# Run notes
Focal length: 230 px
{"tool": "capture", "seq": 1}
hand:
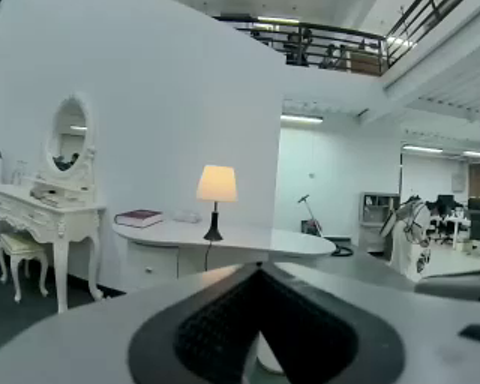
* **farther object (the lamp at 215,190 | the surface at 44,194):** the surface at 44,194
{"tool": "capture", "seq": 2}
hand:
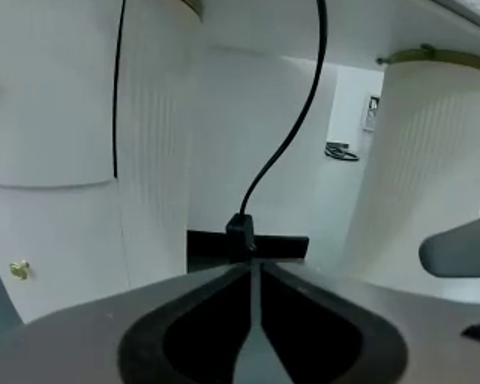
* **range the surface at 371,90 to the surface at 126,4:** 4.05m
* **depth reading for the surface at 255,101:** 0.67m
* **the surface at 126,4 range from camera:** 0.17m
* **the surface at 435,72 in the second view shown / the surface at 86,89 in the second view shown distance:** 0.52m
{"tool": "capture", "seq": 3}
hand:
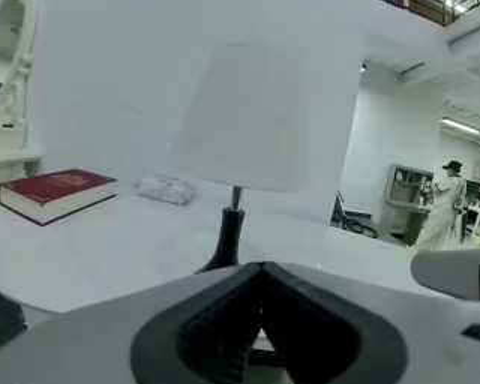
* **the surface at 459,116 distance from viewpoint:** 3.16m
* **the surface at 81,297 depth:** 0.28m
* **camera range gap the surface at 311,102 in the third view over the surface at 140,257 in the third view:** 0.29m
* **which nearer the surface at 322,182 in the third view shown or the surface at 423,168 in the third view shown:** the surface at 322,182 in the third view shown
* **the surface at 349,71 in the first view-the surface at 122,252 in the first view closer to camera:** the surface at 122,252 in the first view
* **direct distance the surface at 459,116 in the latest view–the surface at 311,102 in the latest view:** 4.88m
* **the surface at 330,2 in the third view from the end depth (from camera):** 4.12m
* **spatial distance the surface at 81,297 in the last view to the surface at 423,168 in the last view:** 4.51m
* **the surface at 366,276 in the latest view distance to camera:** 0.46m
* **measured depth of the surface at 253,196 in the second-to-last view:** 0.81m
